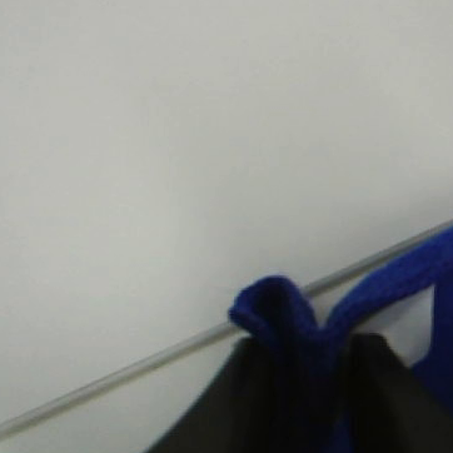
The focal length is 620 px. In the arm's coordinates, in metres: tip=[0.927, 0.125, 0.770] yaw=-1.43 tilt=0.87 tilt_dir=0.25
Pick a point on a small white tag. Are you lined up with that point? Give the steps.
Small white tag: pixel (409, 328)
Where the gripper would land if lowered vertically: (322, 424)
Offset right in the picture ≈ 0.023 m
Offset up in the picture ≈ 0.018 m
Picture right, in the arm's axes = (cos(yaw), sin(yaw)) = (cos(-1.43), sin(-1.43)) = (0.140, -0.990)
Picture up, in the arm's axes = (-sin(yaw), cos(yaw)) = (0.990, 0.140)
Move = offset right × picture right + offset up × picture up = 0.023 × (0.140, -0.990) + 0.018 × (0.990, 0.140) = (0.021, -0.020) m
Target = tip + move = (0.927, 0.125) + (0.021, -0.020) = (0.948, 0.105) m
Distance to move = √(0.021² + (-0.020)²) = 0.029 m
Lined up (within 0.02 m)? 0.029 ≥ 0.02, so no
